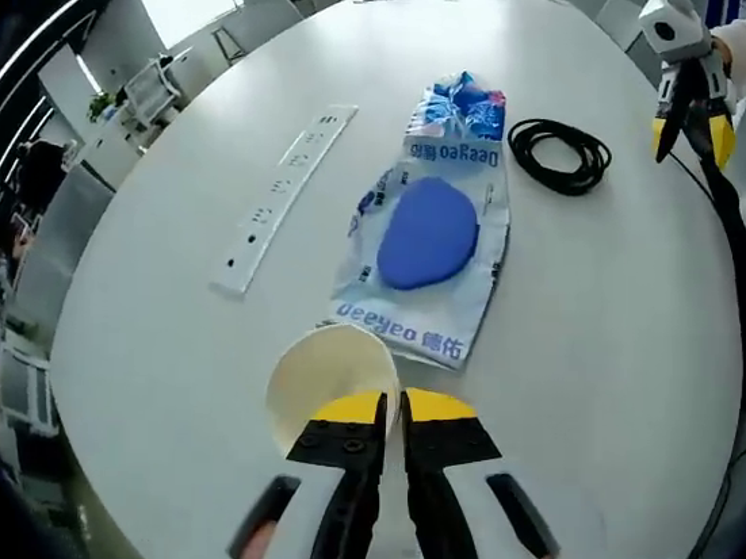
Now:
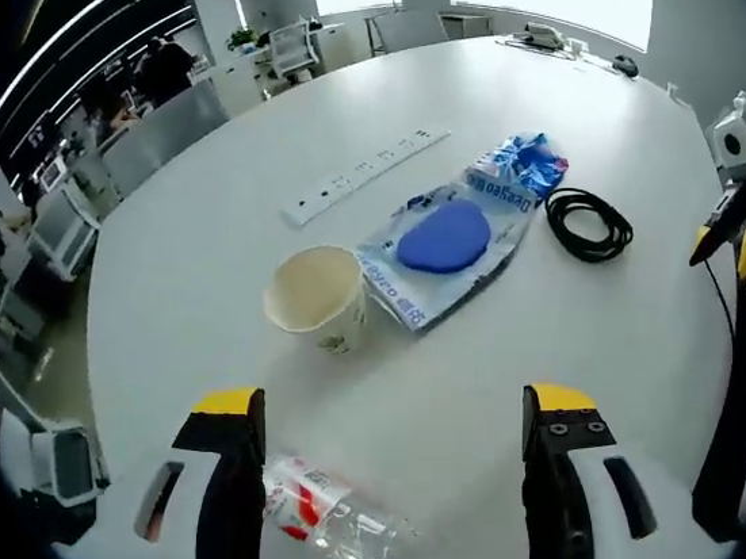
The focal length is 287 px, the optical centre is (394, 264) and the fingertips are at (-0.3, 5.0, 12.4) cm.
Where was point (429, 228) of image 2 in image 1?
[402, 228]
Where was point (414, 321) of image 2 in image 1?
[454, 355]
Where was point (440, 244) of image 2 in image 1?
[428, 244]
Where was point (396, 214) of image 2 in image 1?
[352, 230]
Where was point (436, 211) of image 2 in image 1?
[399, 204]
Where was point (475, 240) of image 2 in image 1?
[463, 221]
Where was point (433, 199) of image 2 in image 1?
[386, 191]
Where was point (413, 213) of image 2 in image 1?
[370, 217]
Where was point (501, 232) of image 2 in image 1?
[484, 199]
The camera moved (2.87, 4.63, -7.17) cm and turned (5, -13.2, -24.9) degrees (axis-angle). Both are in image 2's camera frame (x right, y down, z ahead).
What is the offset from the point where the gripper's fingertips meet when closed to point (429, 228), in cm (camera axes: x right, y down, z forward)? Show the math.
Match in image 1: (402, 228)
Lens distortion: small
Corrected for the turn = (402, 228) rotated by (-5, 13.2, 24.9) degrees = (477, 273)
Shift in x = 477 - 429 = 48 px
Pixels from centre = 477 - 394 = 83 px
Depth = (focal length * move right - pixels from centre * move ahead) / shift = (287 * 2.87 - 83 * (-7.17)) / 48 = (823.69 - (-595.11)) / 48 = 1418.8 / 48 = 29.6 cm
Right of the camera = (x - centre x) * depth / focal length = (429 - 394) * 29.6 / 287 = 3.6 cm
Down from the camera = (y - centre y) * depth / focal length = (228 - 264) * 29.6 / 287 = -3.7 cm
Offset = (right, down, depth) - fingertips = (3.6, -3.7, 29.6) - (-0.3, 5.0, 12.4) = (3.9, -8.7, 17.2) cm
Between the fingers? no
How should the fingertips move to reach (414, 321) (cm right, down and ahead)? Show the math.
Match in image 1: (454, 355)
Lens distortion: small
Corrected for the turn = (454, 355) rotated by (-5, 13.2, 24.9) degrees = (473, 423)
Shift in y = 423 - 321 = 102 px
Pixels from centre = 423 - 264 = 159 px
Depth = (focal length * move down - pixels from centre * move ahead) / shift = (287 * 4.63 - 159 * (-7.17)) / 102 = (1328.81 - (-1140.03)) / 102 = 2468.84 / 102 = 24.2 cm
Right of the camera = (x - centre x) * depth / focal length = (414 - 394) * 24.2 / 287 = 1.7 cm
Down from the camera = (y - centre y) * depth / focal length = (321 - 264) * 24.2 / 287 = 4.8 cm
Offset = (right, down, depth) - fingertips = (1.7, 4.8, 24.2) - (-0.3, 5.0, 12.4) = (2.0, -0.2, 11.8) cm
Between the fingers? no
